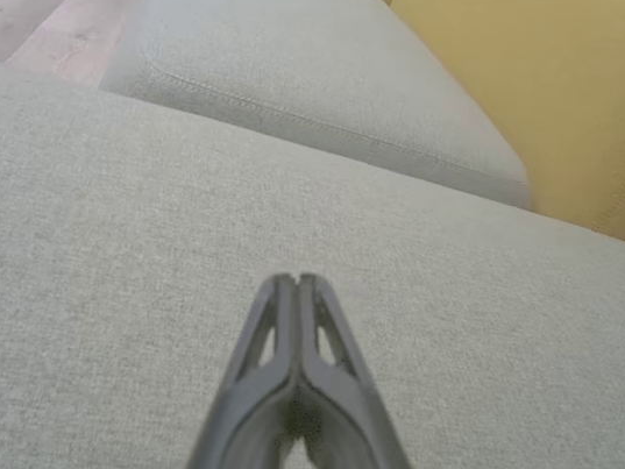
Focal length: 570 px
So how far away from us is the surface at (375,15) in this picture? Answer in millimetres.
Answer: 1176 millimetres
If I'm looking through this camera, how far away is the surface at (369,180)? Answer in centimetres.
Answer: 47.1 centimetres
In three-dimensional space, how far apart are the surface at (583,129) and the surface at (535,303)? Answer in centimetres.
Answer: 49.0 centimetres
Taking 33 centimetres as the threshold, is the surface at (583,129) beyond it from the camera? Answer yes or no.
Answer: yes
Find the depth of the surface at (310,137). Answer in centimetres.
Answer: 66.6 centimetres
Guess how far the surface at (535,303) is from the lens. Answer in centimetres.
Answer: 37.7 centimetres
